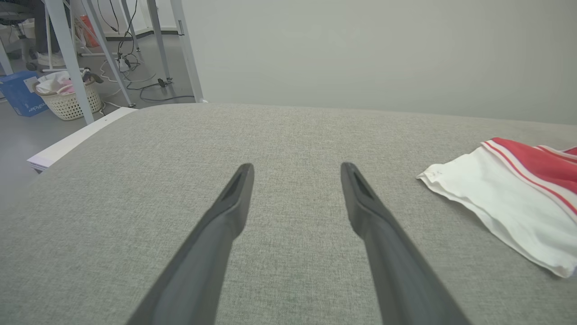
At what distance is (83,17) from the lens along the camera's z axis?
1.961m

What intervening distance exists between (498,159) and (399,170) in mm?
121

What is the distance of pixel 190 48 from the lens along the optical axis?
1.890ft

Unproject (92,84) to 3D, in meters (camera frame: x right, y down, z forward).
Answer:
(-0.990, -0.358, 1.077)

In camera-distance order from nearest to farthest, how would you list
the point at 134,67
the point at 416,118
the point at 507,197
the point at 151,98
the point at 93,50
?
the point at 507,197, the point at 416,118, the point at 151,98, the point at 134,67, the point at 93,50

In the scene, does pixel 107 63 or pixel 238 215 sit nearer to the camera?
pixel 238 215

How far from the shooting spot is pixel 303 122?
1.074 ft

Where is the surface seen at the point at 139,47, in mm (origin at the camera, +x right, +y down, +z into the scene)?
(-1529, -1114, 2220)

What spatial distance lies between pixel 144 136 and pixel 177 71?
61.76 inches

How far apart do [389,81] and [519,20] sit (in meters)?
0.275

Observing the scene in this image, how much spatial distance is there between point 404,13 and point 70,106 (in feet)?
4.584

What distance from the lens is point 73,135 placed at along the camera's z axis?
0.647 metres

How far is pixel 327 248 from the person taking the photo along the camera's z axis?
17.1cm

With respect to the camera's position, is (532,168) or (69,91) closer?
(532,168)

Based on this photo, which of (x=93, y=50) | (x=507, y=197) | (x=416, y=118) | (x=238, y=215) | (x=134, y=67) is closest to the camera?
(x=238, y=215)

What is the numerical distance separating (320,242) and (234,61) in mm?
539

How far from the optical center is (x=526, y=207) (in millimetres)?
197

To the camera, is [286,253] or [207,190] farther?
[207,190]

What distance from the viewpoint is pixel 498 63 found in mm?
481

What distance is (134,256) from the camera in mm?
167

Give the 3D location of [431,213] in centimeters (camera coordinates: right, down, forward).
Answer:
(12.9, 5.3, 19.4)

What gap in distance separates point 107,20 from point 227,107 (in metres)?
2.578

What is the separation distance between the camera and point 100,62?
1785 millimetres
